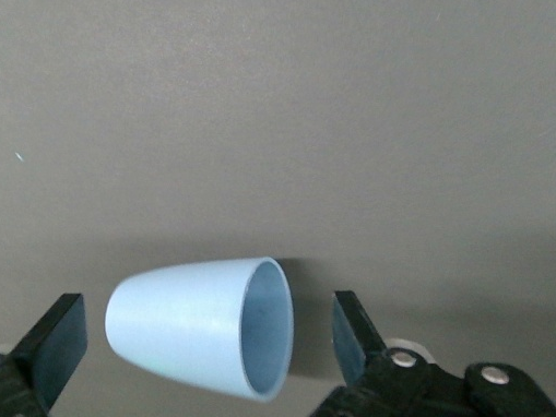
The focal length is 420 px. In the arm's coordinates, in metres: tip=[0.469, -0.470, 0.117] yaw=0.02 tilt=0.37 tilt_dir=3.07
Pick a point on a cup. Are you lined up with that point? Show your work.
Cup: pixel (205, 324)
Going straight down, the gripper lands at: (290, 243)
Gap right in the picture ≈ -0.028 m
Gap up in the picture ≈ -0.027 m
Picture right, in the arm's axes = (cos(yaw), sin(yaw)) = (cos(0.02), sin(0.02)) = (1.000, 0.020)
Picture up, in the arm's axes = (-sin(yaw), cos(yaw)) = (-0.020, 1.000)
Move = gap right * picture right + gap up * picture up = -0.028 * (1.000, 0.020) + (-0.027) * (-0.020, 1.000) = (-0.027, -0.028) m
Target = tip + move = (0.469, -0.470) + (-0.027, -0.028) = (0.442, -0.498) m
Distance to move = sqrt((-0.027)^2 + (-0.028)^2) = 0.039 m
Lined up (within 0.02 m)? 0.039 >= 0.02, so no
